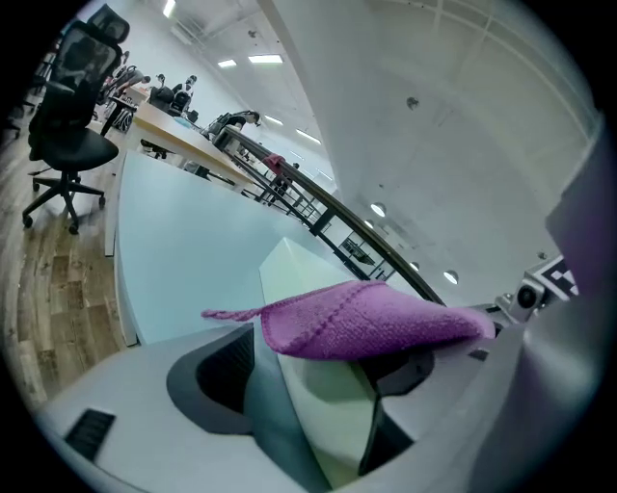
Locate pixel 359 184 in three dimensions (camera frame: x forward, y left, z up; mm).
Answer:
(5143, -1913, 2371)

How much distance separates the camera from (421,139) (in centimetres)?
212.9

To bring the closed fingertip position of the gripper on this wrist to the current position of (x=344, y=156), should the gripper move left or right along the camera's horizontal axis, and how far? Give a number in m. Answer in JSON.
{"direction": "right", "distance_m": 1.007}

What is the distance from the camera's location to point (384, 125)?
248.7 centimetres

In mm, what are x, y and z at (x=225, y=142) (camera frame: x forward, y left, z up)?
(1291, 934, 1171)

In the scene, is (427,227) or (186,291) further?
(427,227)

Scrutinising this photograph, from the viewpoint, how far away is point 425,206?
359.6cm

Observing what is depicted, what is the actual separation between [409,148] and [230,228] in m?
4.02

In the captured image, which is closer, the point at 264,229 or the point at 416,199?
the point at 264,229

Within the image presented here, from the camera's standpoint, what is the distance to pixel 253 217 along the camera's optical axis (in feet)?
1.17

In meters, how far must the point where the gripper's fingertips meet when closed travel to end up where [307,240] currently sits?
0.52

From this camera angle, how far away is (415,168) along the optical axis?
290.4 centimetres

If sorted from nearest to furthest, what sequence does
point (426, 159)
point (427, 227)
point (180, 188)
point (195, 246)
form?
point (195, 246)
point (180, 188)
point (426, 159)
point (427, 227)

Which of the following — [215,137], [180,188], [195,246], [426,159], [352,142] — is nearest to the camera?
[195,246]

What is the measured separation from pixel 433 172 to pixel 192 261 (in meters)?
4.23

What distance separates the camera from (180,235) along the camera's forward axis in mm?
130

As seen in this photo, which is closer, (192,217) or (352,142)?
(192,217)

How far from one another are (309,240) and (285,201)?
51.2cm

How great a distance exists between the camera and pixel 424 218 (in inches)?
157.55

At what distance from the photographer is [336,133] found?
104.66 inches

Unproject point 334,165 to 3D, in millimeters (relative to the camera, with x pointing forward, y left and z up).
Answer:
(3858, -728, 2355)

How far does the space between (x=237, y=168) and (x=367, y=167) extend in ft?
14.33

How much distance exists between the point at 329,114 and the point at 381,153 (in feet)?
6.42

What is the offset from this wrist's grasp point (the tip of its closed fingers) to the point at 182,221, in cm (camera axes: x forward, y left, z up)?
(3.5, 16.3, 8.4)

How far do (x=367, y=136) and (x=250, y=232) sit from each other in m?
4.16

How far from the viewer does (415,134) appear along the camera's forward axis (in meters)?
2.14
